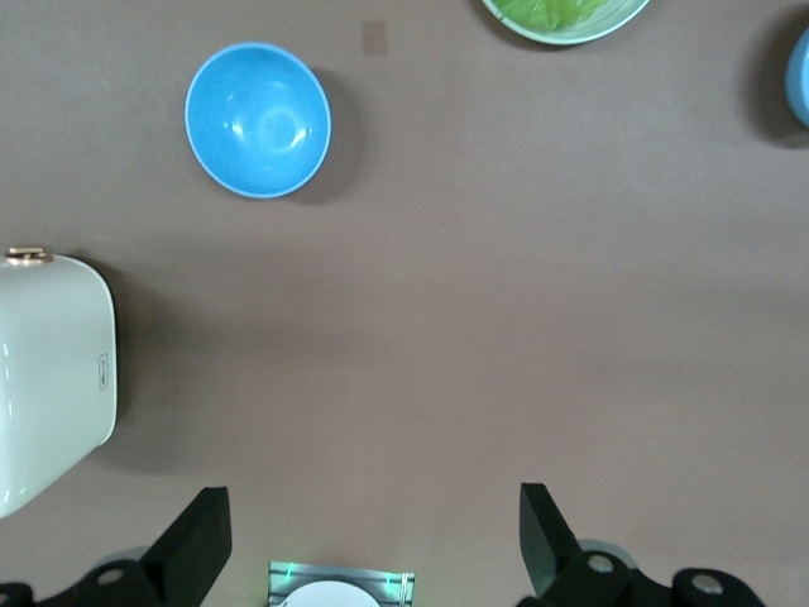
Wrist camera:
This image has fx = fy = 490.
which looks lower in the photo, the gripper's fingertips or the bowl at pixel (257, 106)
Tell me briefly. In the photo, the gripper's fingertips appear lower than the bowl at pixel (257, 106).
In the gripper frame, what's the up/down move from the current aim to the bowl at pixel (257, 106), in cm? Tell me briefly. Roughly 23.5 cm up.
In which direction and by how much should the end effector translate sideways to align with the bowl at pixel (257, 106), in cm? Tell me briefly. Close to 14.1 cm to the left.
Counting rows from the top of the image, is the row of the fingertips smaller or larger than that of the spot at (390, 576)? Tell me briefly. The row number is smaller for the fingertips.
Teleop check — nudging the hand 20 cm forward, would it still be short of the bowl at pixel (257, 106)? Yes.
